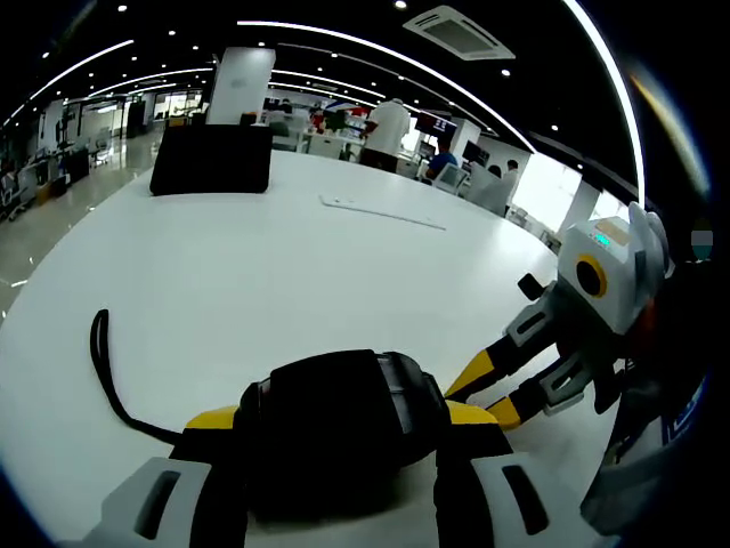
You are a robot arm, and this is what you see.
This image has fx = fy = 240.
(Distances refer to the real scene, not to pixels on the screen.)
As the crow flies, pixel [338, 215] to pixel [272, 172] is 0.25 m.
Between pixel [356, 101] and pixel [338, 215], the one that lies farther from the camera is pixel [356, 101].
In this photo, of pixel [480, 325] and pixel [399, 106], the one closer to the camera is pixel [480, 325].
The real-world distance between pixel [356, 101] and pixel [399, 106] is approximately 3.94 m.
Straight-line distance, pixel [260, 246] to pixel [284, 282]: 0.07 m.
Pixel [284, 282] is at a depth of 0.23 m.
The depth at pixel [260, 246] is 0.26 m.
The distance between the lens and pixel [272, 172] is 0.51 m.
